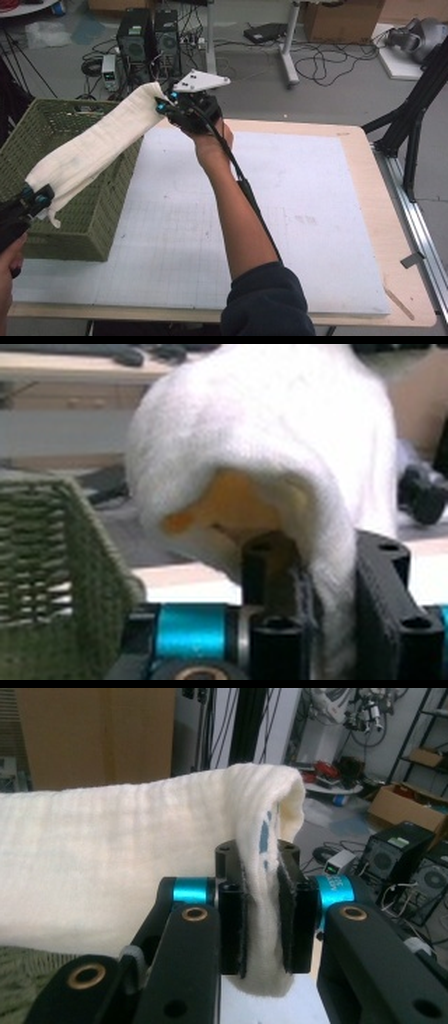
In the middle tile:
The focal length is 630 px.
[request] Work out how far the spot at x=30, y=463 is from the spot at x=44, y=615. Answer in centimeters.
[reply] 244.4 centimeters
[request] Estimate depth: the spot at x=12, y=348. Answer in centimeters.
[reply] 162.7 centimeters
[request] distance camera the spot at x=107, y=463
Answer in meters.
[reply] 2.769 meters
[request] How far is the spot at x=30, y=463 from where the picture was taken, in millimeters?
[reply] 2790 millimeters
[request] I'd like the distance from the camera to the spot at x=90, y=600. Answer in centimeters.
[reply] 40.9 centimeters
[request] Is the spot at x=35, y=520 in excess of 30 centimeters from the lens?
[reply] Yes
